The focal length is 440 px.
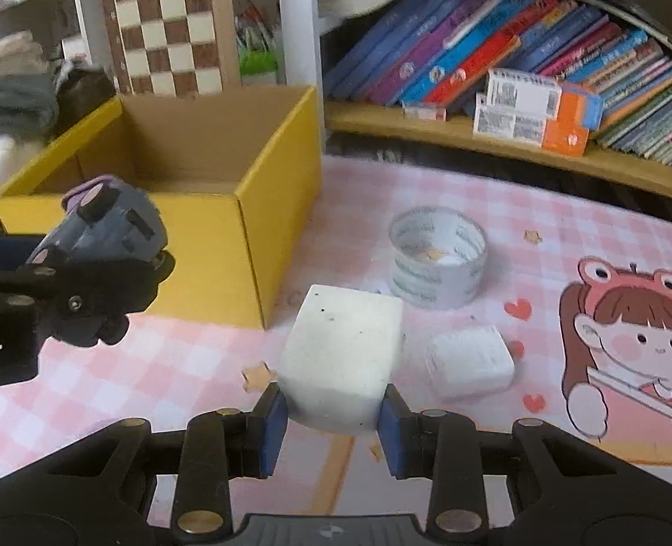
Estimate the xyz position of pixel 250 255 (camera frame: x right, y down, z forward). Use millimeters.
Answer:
(-55, -12, 280)

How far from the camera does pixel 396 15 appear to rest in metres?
0.493

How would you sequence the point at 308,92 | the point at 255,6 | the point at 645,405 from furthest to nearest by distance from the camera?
the point at 255,6 → the point at 308,92 → the point at 645,405

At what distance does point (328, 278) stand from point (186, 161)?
0.241 meters

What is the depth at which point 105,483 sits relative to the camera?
5.7 cm

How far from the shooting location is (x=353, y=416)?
0.129 m

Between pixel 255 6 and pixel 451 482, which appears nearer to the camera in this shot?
pixel 451 482

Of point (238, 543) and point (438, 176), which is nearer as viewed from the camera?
point (238, 543)

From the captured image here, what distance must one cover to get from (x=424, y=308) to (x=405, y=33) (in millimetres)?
375

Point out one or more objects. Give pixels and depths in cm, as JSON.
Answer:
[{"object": "pink checked table mat", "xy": [120, 363], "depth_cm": 30.4}, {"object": "yellow box", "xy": [279, 216], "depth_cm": 33.6}, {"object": "white foam cube", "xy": [341, 360], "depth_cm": 13.7}, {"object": "small white adapter-looking block", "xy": [470, 363], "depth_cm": 26.8}]

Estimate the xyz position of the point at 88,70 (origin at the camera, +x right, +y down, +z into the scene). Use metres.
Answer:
(-0.338, -0.282, 0.489)

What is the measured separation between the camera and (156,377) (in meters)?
0.295

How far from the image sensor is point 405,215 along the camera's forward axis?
1.211ft

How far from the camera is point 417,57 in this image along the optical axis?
0.517 meters

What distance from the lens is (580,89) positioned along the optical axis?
0.440 metres

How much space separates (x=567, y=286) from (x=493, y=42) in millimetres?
323

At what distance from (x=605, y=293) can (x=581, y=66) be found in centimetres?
30.2

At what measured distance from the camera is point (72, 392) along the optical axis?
0.281 meters
